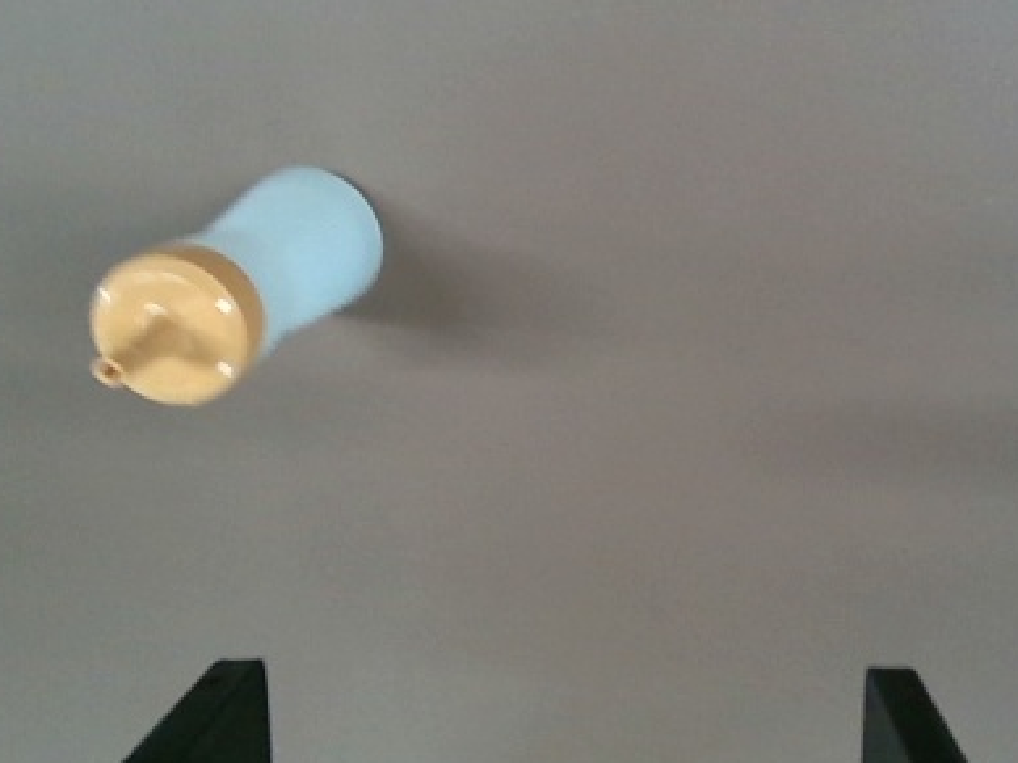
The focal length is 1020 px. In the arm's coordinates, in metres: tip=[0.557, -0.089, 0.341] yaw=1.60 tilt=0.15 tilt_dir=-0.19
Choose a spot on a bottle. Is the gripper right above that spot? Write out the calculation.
Bottle: at (200, 308)
Going straight down, the gripper lands at: (635, 258)
Offset right in the picture: about -0.144 m
Offset up in the picture: about 0.016 m, ignoring height (the point only appears below the landing spot because of the viewpoint)
Picture right, in the arm's axes = (cos(yaw), sin(yaw)) = (cos(1.60), sin(1.60)) = (-0.029, 1.000)
Picture up, in the arm's axes = (-sin(yaw), cos(yaw)) = (-1.000, -0.029)
Move = offset right * picture right + offset up * picture up = -0.144 * (-0.029, 1.000) + 0.016 * (-1.000, -0.029) = (-0.012, -0.144) m
Target = tip + move = (0.557, -0.089) + (-0.012, -0.144) = (0.545, -0.233) m
Length of the move = sqrt((-0.012)^2 + (-0.144)^2) = 0.144 m
Lined up (within 0.02 m)? 0.144 >= 0.02, so no
